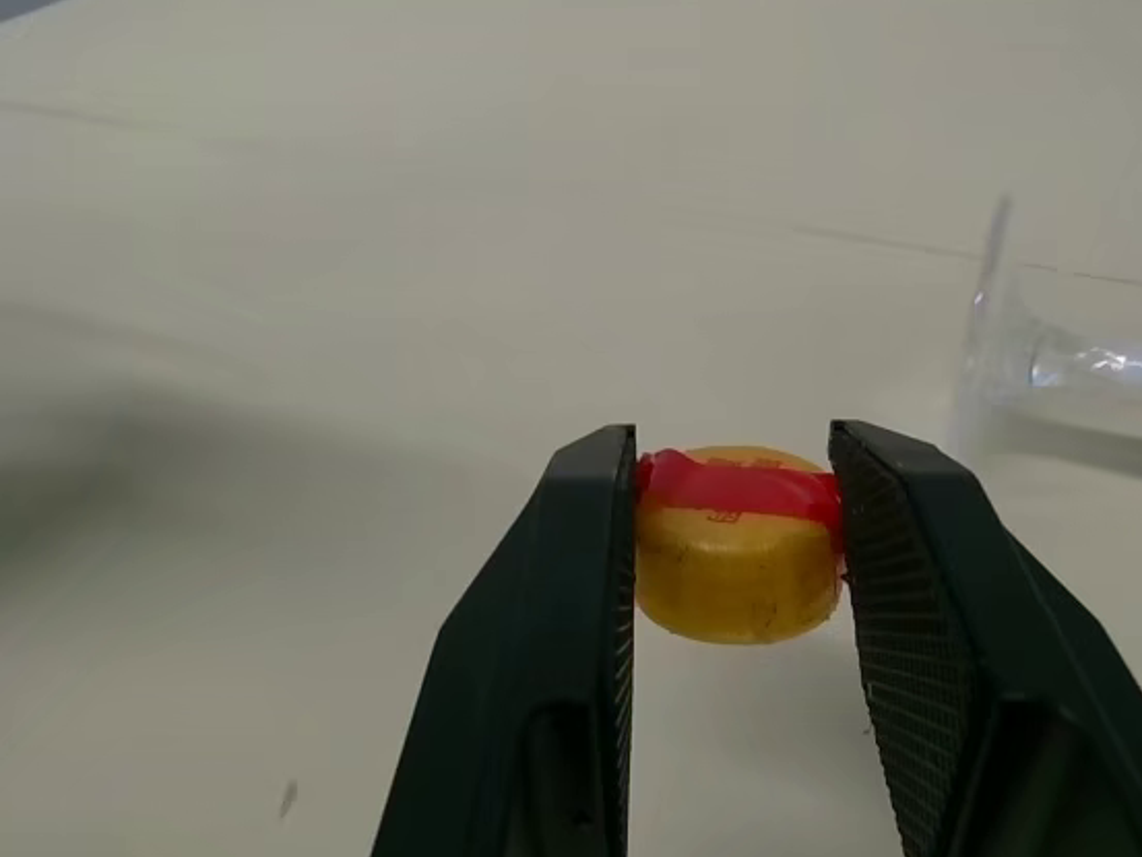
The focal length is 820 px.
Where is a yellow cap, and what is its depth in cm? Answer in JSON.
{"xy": [738, 542], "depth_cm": 8.7}
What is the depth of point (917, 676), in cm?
6.9
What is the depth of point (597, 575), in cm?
6.7
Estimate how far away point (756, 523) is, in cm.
8.9
